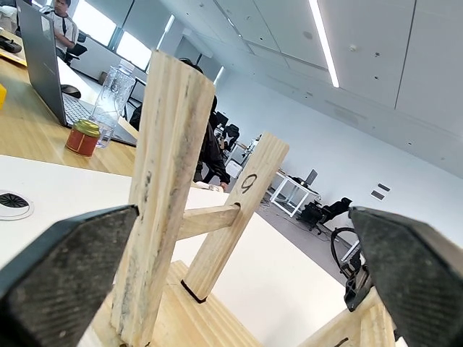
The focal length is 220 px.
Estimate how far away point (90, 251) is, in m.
0.063
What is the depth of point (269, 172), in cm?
22.3
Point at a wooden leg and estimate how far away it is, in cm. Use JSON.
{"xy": [253, 182], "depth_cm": 23.0}
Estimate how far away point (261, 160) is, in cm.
22.5
